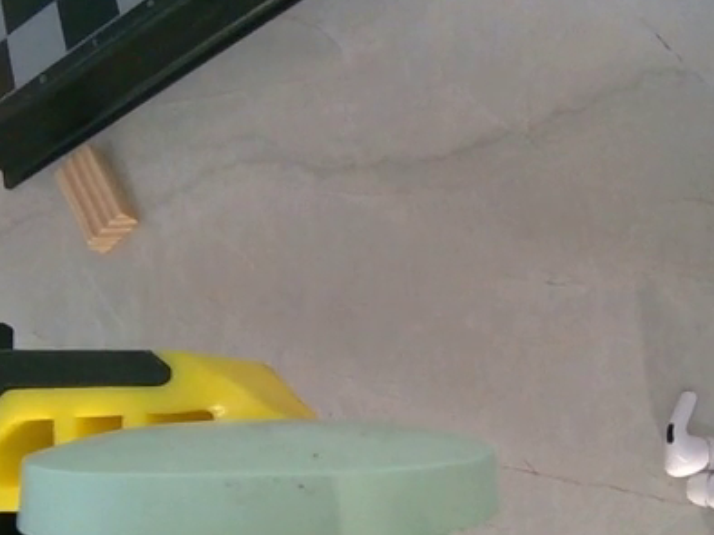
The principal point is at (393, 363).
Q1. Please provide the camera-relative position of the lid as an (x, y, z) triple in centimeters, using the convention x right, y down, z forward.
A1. (-1.4, 1.2, 7.2)

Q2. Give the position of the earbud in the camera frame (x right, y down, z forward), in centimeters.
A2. (10.9, 3.3, 25.9)

